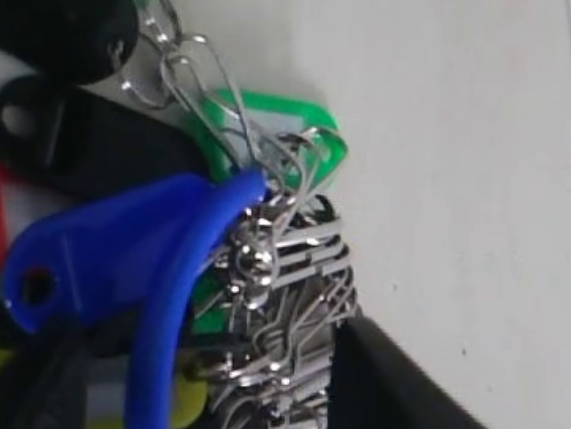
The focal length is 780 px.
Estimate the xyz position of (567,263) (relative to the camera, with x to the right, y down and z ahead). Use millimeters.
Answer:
(95, 16, 277)

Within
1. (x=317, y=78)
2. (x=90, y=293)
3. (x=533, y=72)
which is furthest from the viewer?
(x=533, y=72)

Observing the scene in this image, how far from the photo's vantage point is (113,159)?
145mm

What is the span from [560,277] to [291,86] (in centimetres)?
13.6

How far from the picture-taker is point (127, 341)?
13.4 centimetres

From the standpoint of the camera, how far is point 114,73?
0.483ft

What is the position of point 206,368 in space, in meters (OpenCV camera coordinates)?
(-0.016, 0.030, 0.154)

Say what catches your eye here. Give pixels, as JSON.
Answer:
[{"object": "blue-sleeved ring", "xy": [158, 358]}]

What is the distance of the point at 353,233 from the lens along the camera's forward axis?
8.09 inches

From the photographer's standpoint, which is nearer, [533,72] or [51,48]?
[51,48]

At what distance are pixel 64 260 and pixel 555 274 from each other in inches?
7.53

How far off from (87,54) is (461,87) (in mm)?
126

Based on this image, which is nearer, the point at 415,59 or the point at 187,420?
the point at 187,420

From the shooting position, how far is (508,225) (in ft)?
0.829

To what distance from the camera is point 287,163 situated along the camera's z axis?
16.6cm

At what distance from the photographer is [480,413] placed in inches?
9.80

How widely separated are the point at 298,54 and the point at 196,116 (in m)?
0.041

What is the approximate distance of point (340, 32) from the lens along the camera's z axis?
0.197 metres
